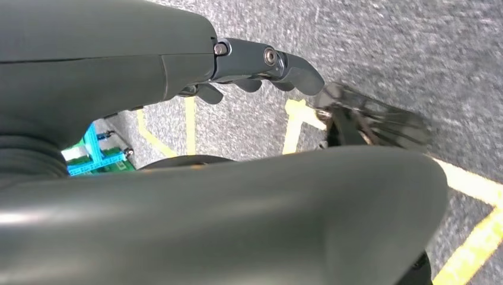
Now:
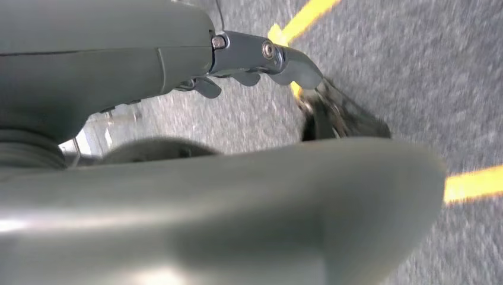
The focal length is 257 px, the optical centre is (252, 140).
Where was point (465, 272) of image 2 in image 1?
out of view
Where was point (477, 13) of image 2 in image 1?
out of view
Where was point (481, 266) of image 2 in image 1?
out of view
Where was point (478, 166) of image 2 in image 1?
out of view
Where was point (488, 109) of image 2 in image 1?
out of view
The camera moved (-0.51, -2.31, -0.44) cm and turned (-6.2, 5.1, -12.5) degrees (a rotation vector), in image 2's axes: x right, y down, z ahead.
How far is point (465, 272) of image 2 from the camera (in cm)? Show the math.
Match in image 1: out of view, so can't triangulate
Estimated depth ≈ 30.6 cm
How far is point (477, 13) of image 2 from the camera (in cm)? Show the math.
Match in image 1: out of view, so can't triangulate
Estimated depth ≈ 24.6 cm
